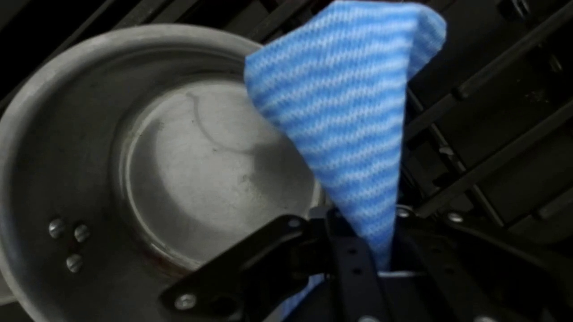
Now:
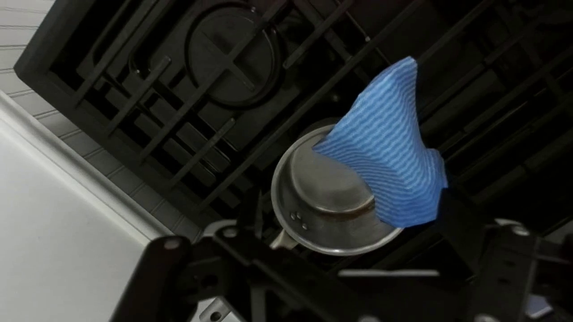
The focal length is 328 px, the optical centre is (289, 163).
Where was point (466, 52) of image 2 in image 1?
out of view
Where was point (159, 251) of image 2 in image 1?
on the gripper
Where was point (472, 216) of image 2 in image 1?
on the gripper
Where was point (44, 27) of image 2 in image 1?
out of view
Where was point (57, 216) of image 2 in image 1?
out of view
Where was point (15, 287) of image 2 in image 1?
out of view
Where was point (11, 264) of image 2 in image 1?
out of view
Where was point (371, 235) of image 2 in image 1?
out of view
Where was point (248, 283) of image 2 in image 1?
on the gripper
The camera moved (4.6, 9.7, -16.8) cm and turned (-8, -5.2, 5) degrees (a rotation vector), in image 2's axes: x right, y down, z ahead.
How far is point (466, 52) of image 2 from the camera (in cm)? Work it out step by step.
In image 1: out of view, so can't triangulate
Depth by eye: about 38.3 cm
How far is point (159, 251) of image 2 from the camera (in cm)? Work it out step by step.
In image 1: it moves with the camera, so can't triangulate
Depth by eye: about 10.4 cm
